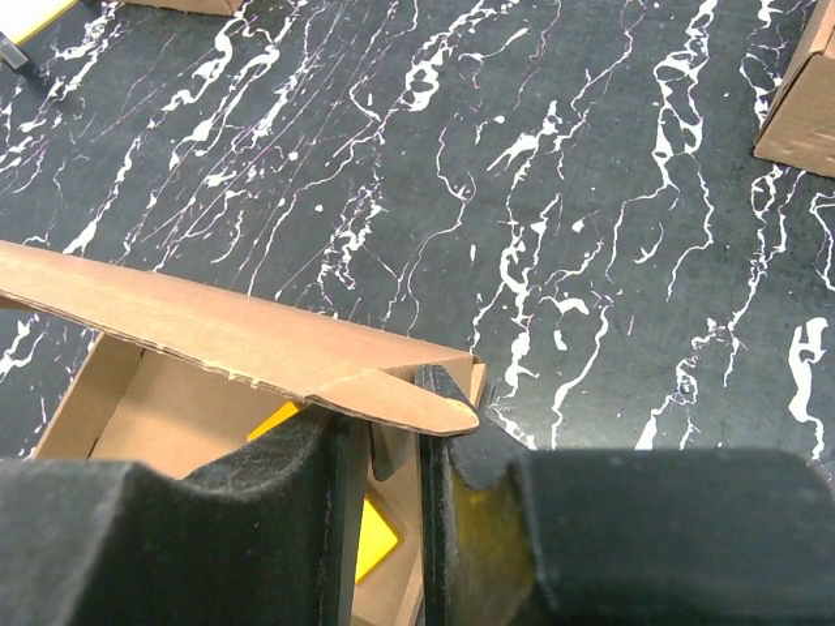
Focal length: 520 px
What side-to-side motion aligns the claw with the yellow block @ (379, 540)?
left: 1.0cm
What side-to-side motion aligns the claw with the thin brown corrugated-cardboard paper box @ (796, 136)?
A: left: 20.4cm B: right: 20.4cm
B
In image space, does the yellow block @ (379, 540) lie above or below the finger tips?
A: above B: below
B
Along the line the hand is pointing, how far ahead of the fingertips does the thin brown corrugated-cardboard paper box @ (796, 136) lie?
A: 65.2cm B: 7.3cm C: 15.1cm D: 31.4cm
C
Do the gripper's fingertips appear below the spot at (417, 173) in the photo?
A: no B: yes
B
